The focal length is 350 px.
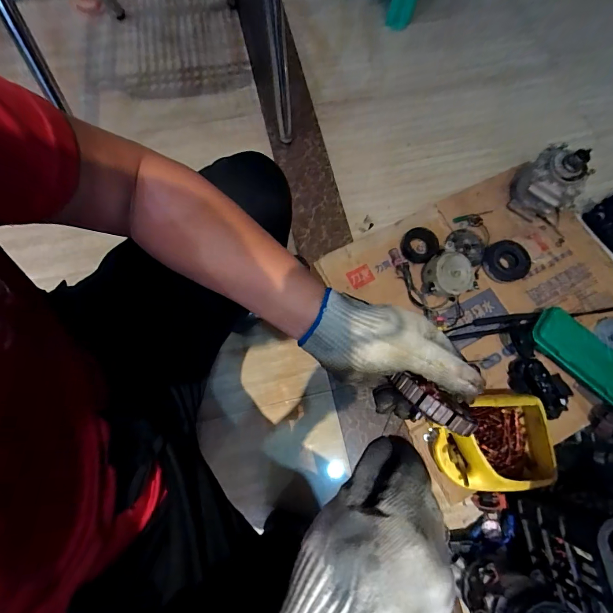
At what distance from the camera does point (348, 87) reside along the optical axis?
3.422 feet

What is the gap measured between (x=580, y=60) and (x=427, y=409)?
1601 millimetres

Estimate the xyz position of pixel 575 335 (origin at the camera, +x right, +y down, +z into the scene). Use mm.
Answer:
(603, 66, 784)

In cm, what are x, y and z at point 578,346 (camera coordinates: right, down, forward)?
(60.5, 9.0, 77.7)

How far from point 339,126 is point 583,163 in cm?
62.6

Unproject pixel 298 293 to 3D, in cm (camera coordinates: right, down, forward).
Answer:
(-0.7, -1.1, 28.7)

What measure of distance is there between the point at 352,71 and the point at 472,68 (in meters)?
0.44

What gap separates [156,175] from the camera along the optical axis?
0.968ft

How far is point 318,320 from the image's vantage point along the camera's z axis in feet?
0.92

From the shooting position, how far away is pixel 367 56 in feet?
3.63

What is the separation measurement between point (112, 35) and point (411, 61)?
2.963ft

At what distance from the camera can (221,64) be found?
99.7 centimetres

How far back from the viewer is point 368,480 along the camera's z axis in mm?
228

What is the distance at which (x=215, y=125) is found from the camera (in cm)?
98.1

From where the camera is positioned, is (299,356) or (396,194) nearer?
(299,356)

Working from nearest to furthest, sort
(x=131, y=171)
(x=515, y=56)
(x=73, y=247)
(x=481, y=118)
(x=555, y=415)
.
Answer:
1. (x=131, y=171)
2. (x=555, y=415)
3. (x=73, y=247)
4. (x=481, y=118)
5. (x=515, y=56)

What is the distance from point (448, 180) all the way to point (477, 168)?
3.88 inches

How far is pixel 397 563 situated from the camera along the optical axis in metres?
0.18

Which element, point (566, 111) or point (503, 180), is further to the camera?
point (566, 111)

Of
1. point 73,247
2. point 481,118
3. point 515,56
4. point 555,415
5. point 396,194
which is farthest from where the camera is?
point 515,56

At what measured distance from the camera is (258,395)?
0.79 m

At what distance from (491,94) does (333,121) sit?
0.55m

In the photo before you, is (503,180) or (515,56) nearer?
(503,180)
